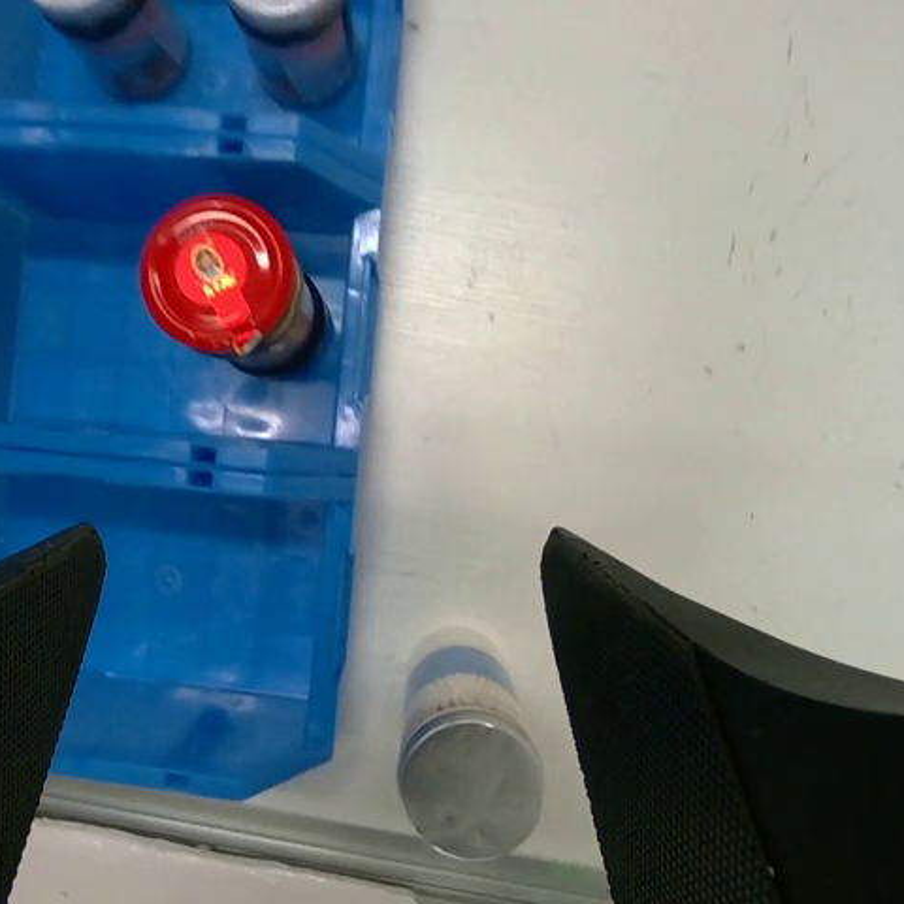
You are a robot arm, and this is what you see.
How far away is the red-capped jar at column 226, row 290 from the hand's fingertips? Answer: around 7.3 inches
